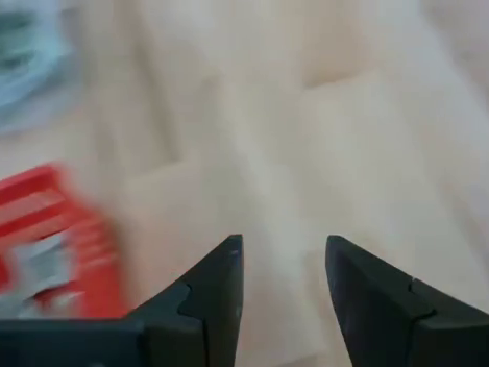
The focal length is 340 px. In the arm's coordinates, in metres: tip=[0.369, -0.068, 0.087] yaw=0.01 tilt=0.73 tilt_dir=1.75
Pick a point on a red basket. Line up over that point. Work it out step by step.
Red basket: pixel (24, 209)
Where the gripper would land: (295, 279)
Error right in the picture ≈ -0.138 m
Error up in the picture ≈ 0.032 m
Picture right, in the arm's axes = (cos(yaw), sin(yaw)) = (cos(0.01), sin(0.01)) = (1.000, 0.010)
Picture up, in the arm's axes = (-sin(yaw), cos(yaw)) = (-0.010, 1.000)
Move = error right * picture right + error up * picture up = -0.138 * (1.000, 0.010) + 0.032 * (-0.010, 1.000) = (-0.138, 0.031) m
Target = tip + move = (0.369, -0.068) + (-0.138, 0.031) = (0.231, -0.037) m
Length of the move = sqrt((-0.138)^2 + 0.031^2) = 0.141 m
Lined up before moving (within 0.02 m)? 0.141 >= 0.02, so no
